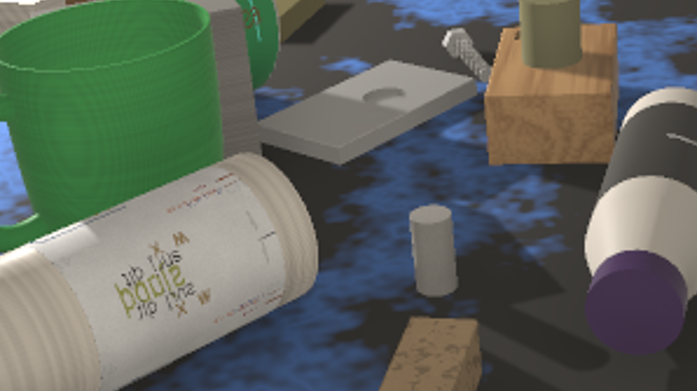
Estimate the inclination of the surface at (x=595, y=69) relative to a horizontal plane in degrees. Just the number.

0

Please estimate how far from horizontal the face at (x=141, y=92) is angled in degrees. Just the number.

89

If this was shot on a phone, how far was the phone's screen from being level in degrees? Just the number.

65

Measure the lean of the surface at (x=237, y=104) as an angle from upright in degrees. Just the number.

0

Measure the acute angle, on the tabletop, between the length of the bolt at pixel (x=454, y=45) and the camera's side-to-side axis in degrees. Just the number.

78

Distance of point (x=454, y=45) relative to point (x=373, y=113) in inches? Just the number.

3.6

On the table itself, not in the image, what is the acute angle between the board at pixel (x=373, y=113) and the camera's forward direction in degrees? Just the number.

46

